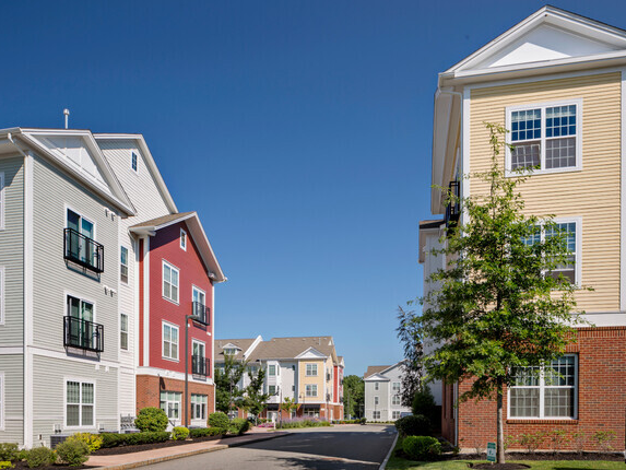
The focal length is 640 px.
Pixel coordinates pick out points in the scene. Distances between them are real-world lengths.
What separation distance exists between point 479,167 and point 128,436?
50.4 feet

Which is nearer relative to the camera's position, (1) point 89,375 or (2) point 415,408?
(1) point 89,375

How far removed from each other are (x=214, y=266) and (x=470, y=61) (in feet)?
76.0

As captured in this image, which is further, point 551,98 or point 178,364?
point 178,364

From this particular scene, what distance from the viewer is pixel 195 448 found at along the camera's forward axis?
2351cm

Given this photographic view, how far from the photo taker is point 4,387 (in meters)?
19.3

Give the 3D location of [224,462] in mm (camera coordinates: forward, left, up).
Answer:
(18814, 2603, -6698)

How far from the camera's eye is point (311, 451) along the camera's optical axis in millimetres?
23358

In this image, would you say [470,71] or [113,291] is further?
[113,291]

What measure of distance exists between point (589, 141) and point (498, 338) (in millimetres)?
7226

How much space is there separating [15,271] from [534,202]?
15899 mm

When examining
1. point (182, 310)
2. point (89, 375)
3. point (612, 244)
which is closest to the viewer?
point (612, 244)

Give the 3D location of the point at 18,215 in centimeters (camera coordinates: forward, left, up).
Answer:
(2006, 931, 60)

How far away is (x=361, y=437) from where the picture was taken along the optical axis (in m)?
35.6

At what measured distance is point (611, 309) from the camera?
17.8m

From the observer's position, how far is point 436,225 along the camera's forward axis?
3444cm

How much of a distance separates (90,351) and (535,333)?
16287 millimetres

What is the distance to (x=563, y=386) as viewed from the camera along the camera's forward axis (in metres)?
17.8

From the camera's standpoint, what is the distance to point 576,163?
1862 centimetres

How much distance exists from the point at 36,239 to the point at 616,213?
17.5 metres

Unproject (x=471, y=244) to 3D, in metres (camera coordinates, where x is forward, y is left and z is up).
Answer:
(15.35, -3.76, -0.22)

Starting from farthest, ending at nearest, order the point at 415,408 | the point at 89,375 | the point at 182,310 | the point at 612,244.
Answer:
the point at 182,310 > the point at 415,408 > the point at 89,375 > the point at 612,244

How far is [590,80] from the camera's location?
18.8 m
